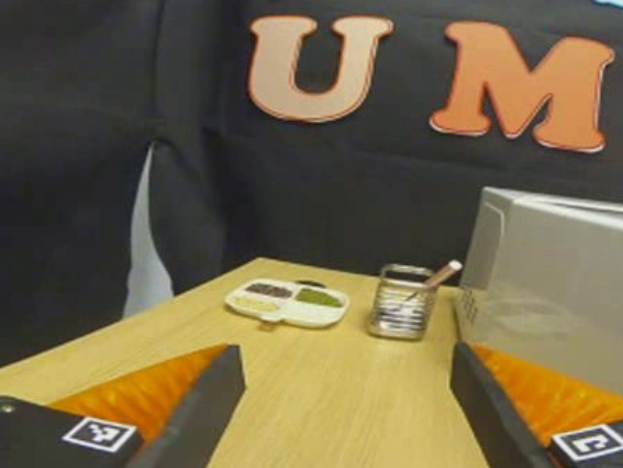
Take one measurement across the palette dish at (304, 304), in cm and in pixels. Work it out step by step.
True size ~ 17.5 cm
Edges: (229, 294), (347, 310)
Apparent size = sqrt((347 - 229)**2 + (310 - 294)**2) = 119 px
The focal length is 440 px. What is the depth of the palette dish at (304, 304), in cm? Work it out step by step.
Distance from the camera = focal length * true size / apparent size = 440 * 17.5 / 119 = 64.7 cm
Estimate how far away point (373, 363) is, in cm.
47.4
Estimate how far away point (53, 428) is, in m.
0.071
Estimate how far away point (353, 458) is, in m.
0.280
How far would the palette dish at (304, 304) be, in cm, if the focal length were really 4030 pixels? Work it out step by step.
Distance from the camera = focal length * true size / apparent size = 4030 * 17.5 / 119 = 592.6 cm
